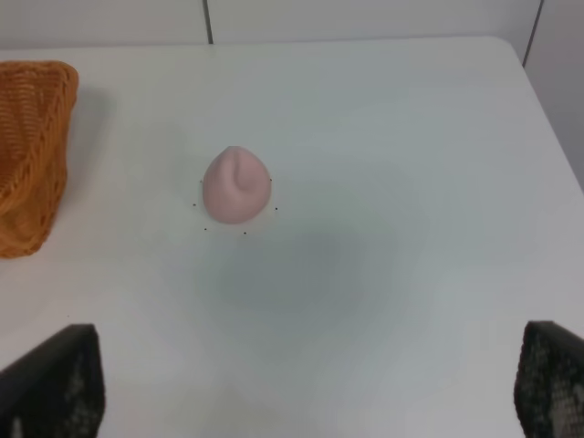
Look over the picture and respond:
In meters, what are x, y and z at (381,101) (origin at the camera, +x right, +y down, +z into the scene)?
(0.099, -0.133, 0.627)

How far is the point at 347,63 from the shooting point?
26.73 inches

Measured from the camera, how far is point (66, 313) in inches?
17.46

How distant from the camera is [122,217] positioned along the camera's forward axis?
0.51m

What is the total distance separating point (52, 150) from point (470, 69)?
464 mm

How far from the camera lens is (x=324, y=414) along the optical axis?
380 mm

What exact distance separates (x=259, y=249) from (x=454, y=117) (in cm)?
26.9

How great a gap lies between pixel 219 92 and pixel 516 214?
13.84 inches

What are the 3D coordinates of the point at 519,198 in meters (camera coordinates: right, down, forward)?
(0.207, -0.020, 0.514)

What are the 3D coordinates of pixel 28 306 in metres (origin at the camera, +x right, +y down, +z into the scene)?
(-0.211, 0.069, 0.447)

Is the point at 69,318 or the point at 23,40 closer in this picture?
the point at 69,318

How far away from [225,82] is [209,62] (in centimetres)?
4.9

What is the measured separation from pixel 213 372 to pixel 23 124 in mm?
323

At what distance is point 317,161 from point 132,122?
20.8 cm

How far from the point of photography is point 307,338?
42.3cm

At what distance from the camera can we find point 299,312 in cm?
43.8

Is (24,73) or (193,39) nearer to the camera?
(24,73)

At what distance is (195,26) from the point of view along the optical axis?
2.292 ft

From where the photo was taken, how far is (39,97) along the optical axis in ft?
1.75

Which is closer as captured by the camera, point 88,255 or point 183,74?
point 88,255

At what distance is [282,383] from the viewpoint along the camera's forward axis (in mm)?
398
